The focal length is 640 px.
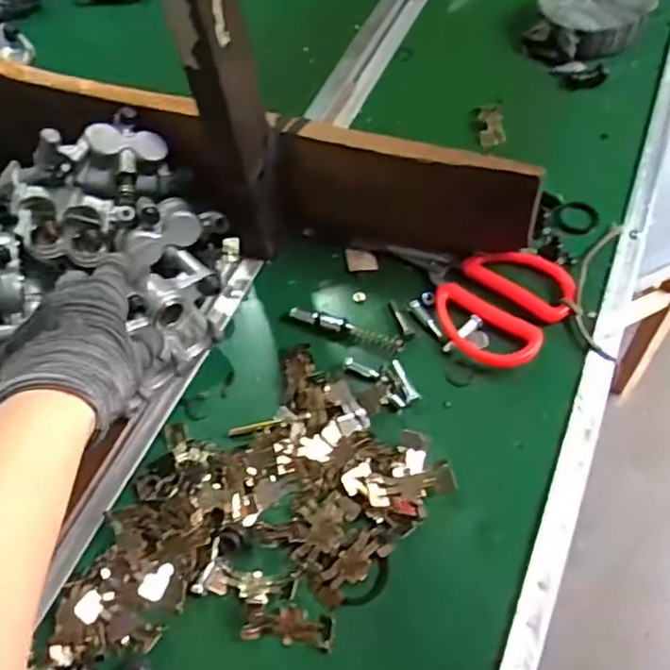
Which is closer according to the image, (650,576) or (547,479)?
(547,479)

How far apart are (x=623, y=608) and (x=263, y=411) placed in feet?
2.918

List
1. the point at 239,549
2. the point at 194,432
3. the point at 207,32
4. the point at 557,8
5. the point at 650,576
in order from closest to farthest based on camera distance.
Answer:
the point at 207,32, the point at 239,549, the point at 194,432, the point at 557,8, the point at 650,576

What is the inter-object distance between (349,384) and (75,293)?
0.187 m

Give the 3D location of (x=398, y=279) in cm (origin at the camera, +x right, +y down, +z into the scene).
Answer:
(4.9, -4.2, 48.8)

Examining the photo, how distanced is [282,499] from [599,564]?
0.883 meters

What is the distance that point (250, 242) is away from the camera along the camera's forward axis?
0.482m

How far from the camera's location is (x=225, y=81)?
37.9 cm

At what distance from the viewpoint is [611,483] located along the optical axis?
1.126 metres

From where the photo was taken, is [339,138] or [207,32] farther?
[339,138]

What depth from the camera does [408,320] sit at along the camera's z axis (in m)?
0.464

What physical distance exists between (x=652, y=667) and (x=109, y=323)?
41.26 inches

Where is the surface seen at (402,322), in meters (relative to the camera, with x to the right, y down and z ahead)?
(0.049, -0.009, 0.463)

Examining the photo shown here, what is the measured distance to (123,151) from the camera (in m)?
0.475

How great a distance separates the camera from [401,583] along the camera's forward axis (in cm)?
37.2

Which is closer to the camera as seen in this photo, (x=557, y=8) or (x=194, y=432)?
(x=194, y=432)

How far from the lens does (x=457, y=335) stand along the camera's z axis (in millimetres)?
444

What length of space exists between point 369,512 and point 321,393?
85mm

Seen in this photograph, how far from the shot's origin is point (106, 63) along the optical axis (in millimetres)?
798

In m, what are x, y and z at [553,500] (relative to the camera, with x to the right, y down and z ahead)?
(0.132, 0.100, 0.384)

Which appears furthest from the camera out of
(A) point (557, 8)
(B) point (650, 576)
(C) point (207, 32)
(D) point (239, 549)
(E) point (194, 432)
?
(B) point (650, 576)

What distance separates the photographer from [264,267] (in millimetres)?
506

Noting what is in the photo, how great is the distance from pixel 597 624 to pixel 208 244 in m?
0.926
